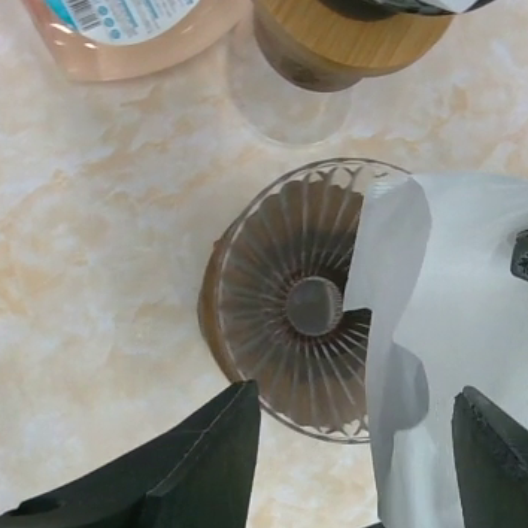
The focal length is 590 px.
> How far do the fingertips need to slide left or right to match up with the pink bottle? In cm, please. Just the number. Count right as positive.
-13.1
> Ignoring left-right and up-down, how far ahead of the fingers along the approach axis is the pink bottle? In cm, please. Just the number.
24.0
